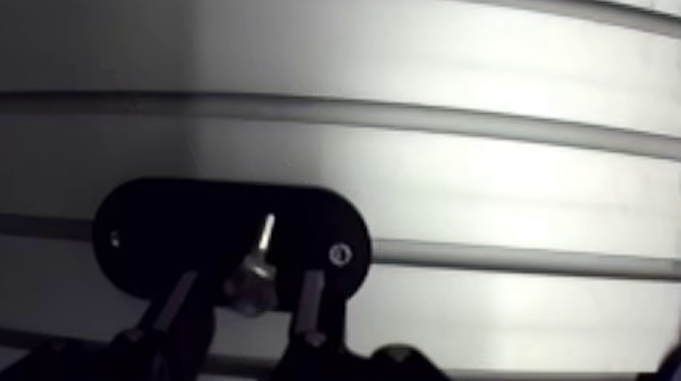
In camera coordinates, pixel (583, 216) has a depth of 22.0 cm.
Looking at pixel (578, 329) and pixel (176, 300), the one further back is pixel (578, 329).
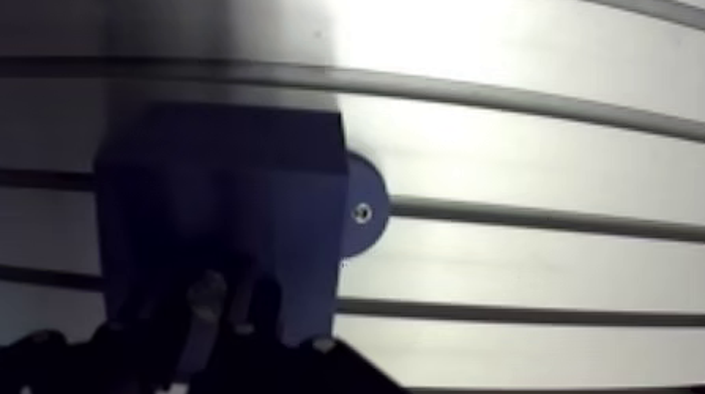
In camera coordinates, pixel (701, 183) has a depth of 25.1 cm.
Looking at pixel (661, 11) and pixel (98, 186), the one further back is pixel (661, 11).
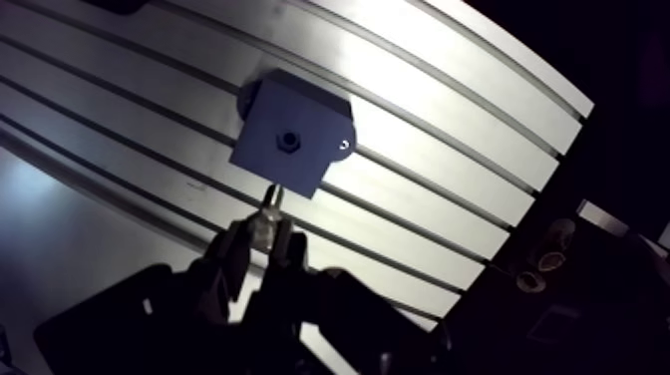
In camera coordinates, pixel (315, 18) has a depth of 31.2 cm.
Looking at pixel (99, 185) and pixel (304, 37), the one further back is pixel (99, 185).
